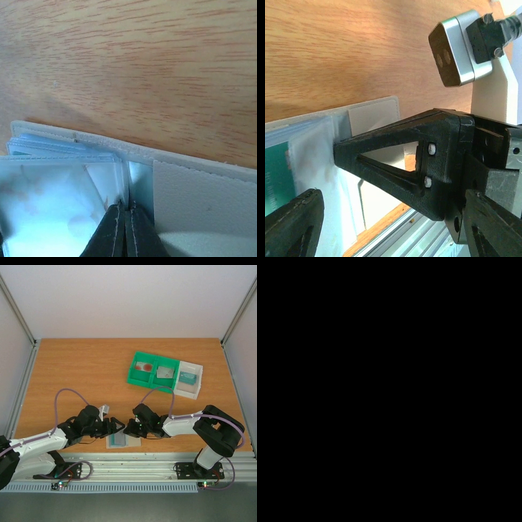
### Where along the depth axis is the point at x=135, y=6, counting from the camera? Reply in plain English.
Looking through the camera, the point at x=135, y=6 is about 72 millimetres away.

### Range to the point at x=33, y=188? Reply in plain English.
The picture puts the point at x=33, y=188 at a depth of 100 millimetres.

### distance the point at x=135, y=6 and the point at x=25, y=232
Reply in plain English.
Straight-line distance, the point at x=135, y=6 to the point at x=25, y=232: 101 millimetres.

